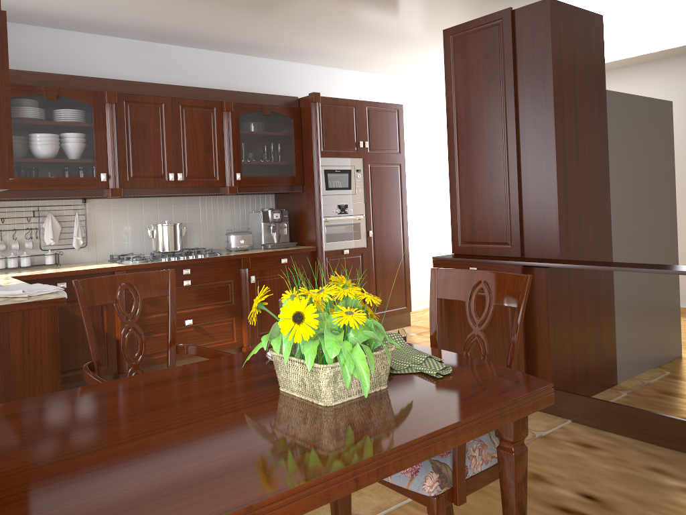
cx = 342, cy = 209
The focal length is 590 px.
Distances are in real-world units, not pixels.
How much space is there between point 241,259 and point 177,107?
1.17m

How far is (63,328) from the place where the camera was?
3562mm

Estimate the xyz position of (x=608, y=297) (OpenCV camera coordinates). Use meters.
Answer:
(1.56, 0.51, 3.47)

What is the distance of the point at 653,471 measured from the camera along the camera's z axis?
2.43 metres

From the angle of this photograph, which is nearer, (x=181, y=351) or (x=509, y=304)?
(x=509, y=304)

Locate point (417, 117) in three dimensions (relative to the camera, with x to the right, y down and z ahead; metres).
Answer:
(0.79, -0.99, 6.34)

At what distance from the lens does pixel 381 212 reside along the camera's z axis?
5.21m

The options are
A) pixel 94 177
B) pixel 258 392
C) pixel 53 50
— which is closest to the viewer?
pixel 258 392

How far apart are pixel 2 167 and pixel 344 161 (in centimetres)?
300

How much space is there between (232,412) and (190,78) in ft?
13.2

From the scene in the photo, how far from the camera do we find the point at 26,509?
0.78 metres

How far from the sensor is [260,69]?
514cm

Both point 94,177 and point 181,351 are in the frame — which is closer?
point 181,351

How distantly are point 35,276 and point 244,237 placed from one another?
1.56 meters

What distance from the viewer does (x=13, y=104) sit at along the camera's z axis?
353 cm

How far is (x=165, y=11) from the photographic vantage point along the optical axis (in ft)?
12.6

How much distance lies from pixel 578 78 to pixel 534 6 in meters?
0.47

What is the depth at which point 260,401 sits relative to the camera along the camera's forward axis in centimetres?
118

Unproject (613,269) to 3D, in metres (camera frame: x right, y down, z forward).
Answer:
(1.25, 0.27, 2.73)

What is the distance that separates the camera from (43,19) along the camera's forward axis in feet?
12.8

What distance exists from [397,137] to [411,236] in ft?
4.31

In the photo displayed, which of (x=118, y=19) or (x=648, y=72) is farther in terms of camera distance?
(x=648, y=72)

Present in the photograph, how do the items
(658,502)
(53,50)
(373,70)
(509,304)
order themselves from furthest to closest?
1. (373,70)
2. (53,50)
3. (658,502)
4. (509,304)
